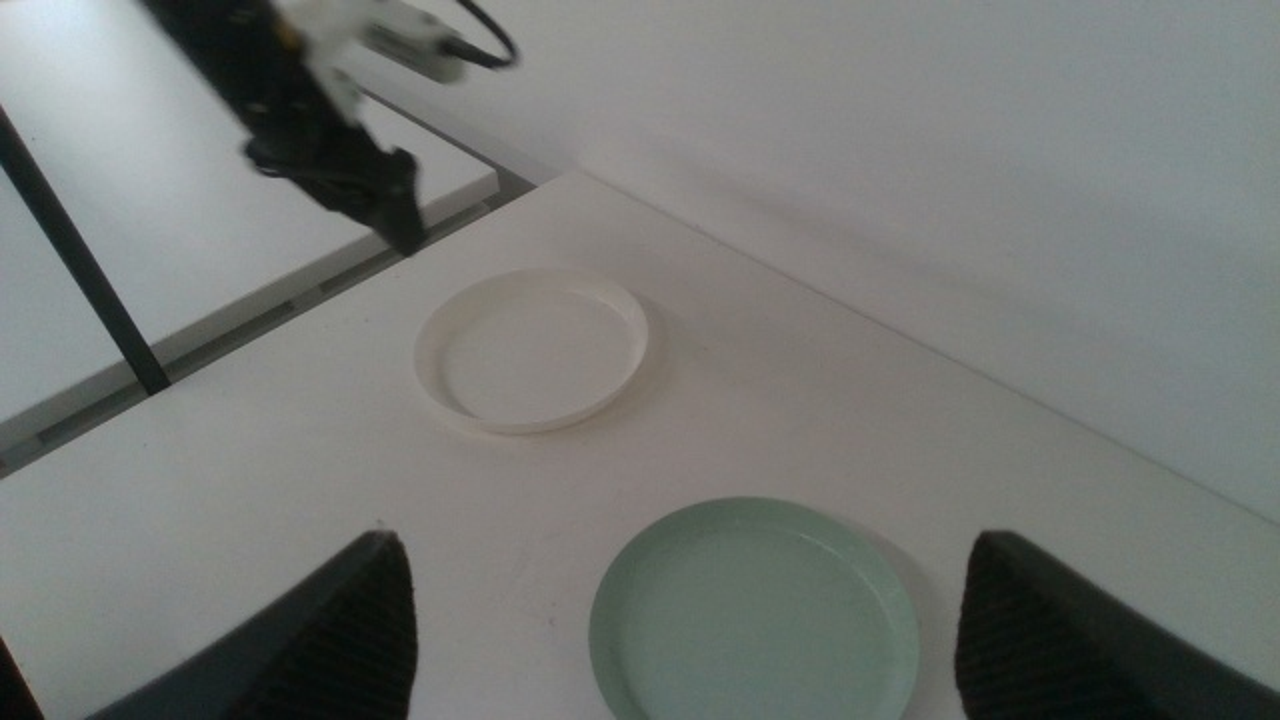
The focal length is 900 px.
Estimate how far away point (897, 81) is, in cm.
58.9
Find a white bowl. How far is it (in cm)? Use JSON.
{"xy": [533, 351], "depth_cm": 71.5}
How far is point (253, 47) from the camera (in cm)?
45.7
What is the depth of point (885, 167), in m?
0.634
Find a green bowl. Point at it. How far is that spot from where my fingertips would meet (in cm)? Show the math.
Where the fingertips would meet: at (690, 599), depth: about 11.9 cm
Green bowl: at (757, 613), depth: about 53.6 cm
Ahead = object depth - fingertip depth = 53.6 - 11.9 = 41.7 cm
Right of the fingertips: about 6.2 cm
Down from the fingertips: about 11.9 cm
Total distance = sqrt(ahead^2 + right^2 + down^2) = sqrt(41.7^2 + 6.2^2 + 11.9^2) = 43.8 cm
